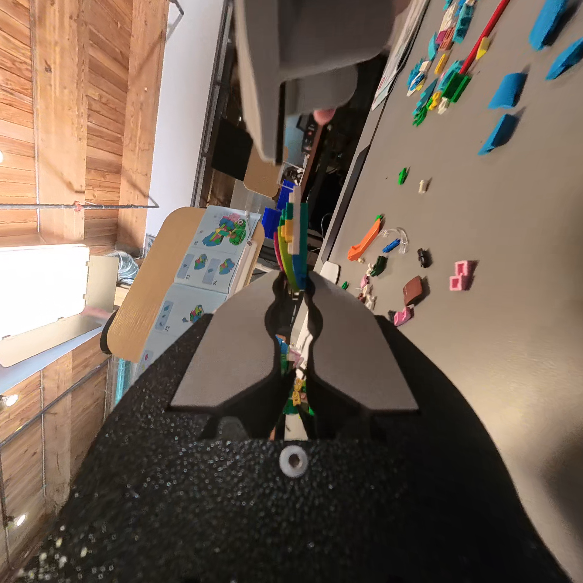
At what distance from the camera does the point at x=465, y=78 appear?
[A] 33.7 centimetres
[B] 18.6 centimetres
B
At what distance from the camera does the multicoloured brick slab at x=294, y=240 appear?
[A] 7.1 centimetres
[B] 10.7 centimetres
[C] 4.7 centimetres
B
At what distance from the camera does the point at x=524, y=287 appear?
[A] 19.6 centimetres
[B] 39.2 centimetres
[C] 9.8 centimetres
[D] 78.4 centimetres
C
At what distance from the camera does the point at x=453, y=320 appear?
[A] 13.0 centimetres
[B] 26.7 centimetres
A
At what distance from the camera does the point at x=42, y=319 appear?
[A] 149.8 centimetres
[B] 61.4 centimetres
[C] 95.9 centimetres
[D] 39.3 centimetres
B
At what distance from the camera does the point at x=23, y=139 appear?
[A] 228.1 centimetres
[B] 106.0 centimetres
A
